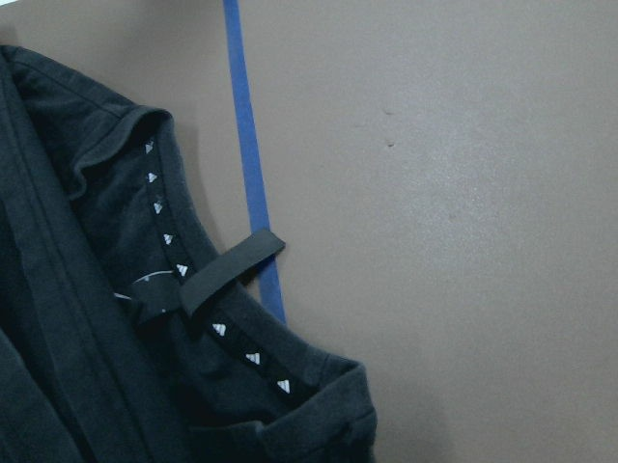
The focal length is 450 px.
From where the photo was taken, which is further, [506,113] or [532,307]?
[506,113]

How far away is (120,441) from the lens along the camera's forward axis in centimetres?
17.5

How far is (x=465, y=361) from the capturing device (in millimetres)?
180

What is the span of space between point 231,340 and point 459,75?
7.27 inches

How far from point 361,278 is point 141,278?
0.11m

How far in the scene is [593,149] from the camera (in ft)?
0.70

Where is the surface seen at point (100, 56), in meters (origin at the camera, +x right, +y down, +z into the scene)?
(-0.143, -0.119, 0.305)

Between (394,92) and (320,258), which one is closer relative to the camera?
(320,258)

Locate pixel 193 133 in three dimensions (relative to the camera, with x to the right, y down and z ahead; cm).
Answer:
(-6.8, -5.6, 26.1)

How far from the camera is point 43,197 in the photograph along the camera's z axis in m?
0.24

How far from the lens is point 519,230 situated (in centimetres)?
20.1

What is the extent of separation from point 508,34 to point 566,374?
187 mm

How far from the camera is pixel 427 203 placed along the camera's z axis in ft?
0.70

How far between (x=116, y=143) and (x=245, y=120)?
0.249 ft

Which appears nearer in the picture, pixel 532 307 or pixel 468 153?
pixel 532 307

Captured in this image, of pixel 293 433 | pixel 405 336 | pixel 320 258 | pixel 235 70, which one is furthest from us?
pixel 235 70

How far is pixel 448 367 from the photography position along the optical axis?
180 millimetres

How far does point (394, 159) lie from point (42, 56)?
0.25 meters

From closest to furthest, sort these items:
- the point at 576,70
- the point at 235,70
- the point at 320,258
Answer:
the point at 320,258 < the point at 576,70 < the point at 235,70

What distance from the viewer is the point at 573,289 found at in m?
0.19

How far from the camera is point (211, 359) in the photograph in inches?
7.66

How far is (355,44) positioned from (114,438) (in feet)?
0.79

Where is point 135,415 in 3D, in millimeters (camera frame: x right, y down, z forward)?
(-70, 74, 178)
